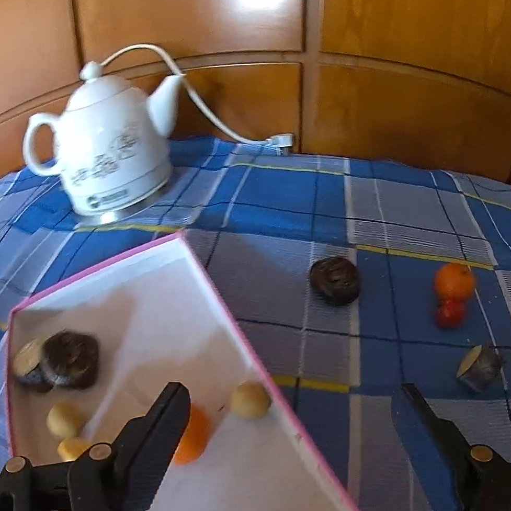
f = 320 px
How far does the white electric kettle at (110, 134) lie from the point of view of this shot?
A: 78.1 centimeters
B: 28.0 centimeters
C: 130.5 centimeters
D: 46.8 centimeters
B
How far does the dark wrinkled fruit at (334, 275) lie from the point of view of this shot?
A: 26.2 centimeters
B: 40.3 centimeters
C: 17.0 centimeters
A
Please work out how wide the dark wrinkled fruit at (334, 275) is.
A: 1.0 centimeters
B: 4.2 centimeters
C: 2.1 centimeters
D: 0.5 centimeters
B
